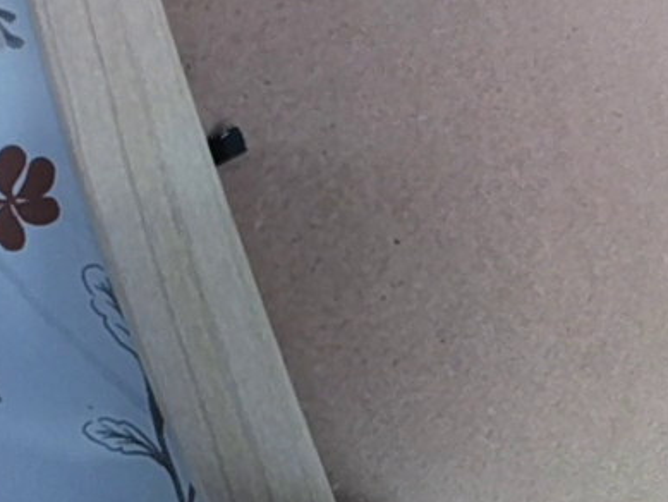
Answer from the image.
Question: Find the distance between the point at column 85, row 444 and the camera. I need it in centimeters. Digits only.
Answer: 9.2

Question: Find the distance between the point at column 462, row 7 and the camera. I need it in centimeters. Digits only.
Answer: 11.8

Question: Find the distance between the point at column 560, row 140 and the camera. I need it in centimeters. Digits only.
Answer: 12.5

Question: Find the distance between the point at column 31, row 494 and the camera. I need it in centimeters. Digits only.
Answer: 8.7

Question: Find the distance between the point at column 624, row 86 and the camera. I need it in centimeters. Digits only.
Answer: 13.4

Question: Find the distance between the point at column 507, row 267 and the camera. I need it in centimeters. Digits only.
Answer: 11.7

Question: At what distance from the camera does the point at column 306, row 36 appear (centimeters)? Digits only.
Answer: 10.6

